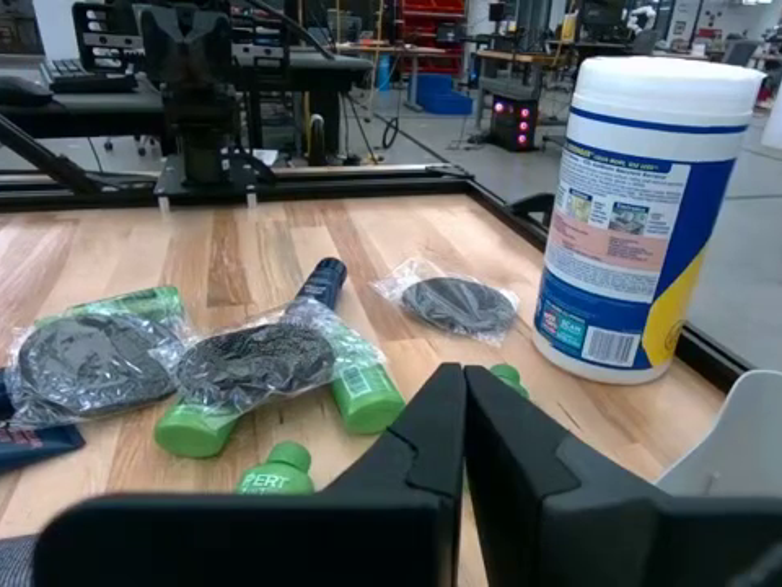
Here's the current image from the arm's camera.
Is the fingertip distance to the green bottle near (279, 478) shorter than 5 in? No.
Give the along-axis distance from the fingertip plane to the round cap near (663, 83). (Unit: inches) Number only. 9
I need to point straight at the round cap near (663, 83). How much left/right, how much up/down, in inches? Number only. Use signs: + is right and up. 5, 3
